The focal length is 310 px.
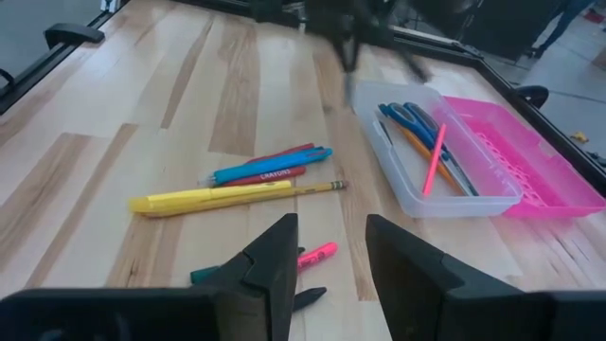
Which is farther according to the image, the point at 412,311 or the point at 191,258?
the point at 191,258

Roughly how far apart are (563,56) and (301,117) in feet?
18.213

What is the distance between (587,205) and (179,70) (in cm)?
53.5

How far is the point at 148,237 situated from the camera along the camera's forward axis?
0.230 m

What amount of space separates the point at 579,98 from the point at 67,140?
173.64 inches

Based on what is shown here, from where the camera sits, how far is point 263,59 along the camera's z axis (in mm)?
486

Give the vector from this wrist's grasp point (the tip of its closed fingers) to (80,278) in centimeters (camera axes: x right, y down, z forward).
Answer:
(-15.7, 5.0, 8.9)

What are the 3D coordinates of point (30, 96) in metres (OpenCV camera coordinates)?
(-0.275, -0.078, 0.307)

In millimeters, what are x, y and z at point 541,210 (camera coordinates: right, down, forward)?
(261, 41, 335)

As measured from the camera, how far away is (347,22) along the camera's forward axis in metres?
0.310

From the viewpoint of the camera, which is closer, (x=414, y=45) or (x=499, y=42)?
(x=414, y=45)

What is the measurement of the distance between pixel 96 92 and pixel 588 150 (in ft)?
10.854

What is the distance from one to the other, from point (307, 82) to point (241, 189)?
0.250 m

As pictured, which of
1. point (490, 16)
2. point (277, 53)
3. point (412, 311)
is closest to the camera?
point (412, 311)

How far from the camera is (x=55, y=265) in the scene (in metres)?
0.201

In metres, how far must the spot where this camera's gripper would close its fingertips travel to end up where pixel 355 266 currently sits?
0.160

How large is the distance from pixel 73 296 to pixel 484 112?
1.862 feet

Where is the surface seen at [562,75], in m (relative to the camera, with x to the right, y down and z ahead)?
(3.159, -1.196, 3.715)

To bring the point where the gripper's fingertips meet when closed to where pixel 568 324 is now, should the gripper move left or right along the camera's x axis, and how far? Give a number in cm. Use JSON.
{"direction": "right", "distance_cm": 2.1}

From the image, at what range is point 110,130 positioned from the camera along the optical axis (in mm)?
299

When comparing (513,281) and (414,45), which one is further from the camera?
(414,45)

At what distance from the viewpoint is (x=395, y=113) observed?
0.410 metres

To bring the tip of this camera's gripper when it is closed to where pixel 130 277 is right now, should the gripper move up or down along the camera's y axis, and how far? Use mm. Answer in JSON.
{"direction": "down", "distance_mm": 52}

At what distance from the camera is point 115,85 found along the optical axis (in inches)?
13.77

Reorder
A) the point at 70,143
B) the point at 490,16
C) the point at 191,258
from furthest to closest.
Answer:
the point at 490,16, the point at 70,143, the point at 191,258

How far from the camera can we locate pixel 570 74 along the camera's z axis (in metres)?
3.802

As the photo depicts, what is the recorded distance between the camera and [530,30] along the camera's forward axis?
3.462m
